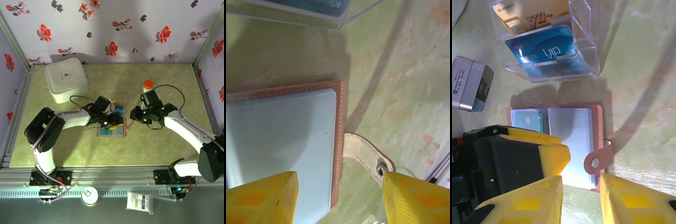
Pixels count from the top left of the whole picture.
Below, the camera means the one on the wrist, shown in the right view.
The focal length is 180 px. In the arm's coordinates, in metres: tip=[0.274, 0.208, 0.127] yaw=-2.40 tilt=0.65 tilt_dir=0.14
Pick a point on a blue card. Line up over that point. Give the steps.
Blue card: at (544, 51)
Spot straight below the gripper: (638, 137)
Error right in the image ≈ -0.091 m
Error up in the image ≈ 0.094 m
Image right, in the arm's axes = (cos(yaw), sin(yaw)) = (cos(-2.40), sin(-2.40)) = (-0.737, -0.675)
Image up, in the arm's axes = (-sin(yaw), cos(yaw)) = (0.675, -0.737)
Move = error right × image right + error up × image up = -0.091 × (-0.737, -0.675) + 0.094 × (0.675, -0.737) = (0.131, -0.008) m
Goal = tip + move = (0.274, 0.208) + (0.131, -0.008) = (0.405, 0.200) m
Distance to move = √(0.131² + (-0.008)²) = 0.131 m
Lined up to begin with (within 0.02 m)? 0.131 ≥ 0.02, so no
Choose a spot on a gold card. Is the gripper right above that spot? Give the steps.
Gold card: at (527, 16)
Spot straight below the gripper: (638, 137)
Error right in the image ≈ -0.100 m
Error up in the image ≈ 0.129 m
Image right, in the arm's axes = (cos(yaw), sin(yaw)) = (cos(-2.40), sin(-2.40)) = (-0.737, -0.675)
Image up, in the arm's axes = (-sin(yaw), cos(yaw)) = (0.675, -0.737)
Move = error right × image right + error up × image up = -0.100 × (-0.737, -0.675) + 0.129 × (0.675, -0.737) = (0.161, -0.028) m
Goal = tip + move = (0.274, 0.208) + (0.161, -0.028) = (0.435, 0.180) m
Distance to move = √(0.161² + (-0.028)²) = 0.163 m
Lined up (within 0.02 m)? 0.163 ≥ 0.02, so no
